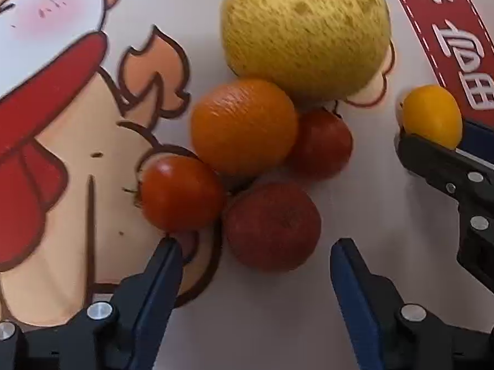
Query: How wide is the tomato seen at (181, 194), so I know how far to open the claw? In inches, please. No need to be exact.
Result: 1
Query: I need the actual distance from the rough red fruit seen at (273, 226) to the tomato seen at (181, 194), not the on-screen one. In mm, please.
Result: 33
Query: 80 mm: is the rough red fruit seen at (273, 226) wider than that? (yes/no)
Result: no
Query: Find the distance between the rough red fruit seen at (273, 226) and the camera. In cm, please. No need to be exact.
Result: 11
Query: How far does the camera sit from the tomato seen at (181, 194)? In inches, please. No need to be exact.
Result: 4
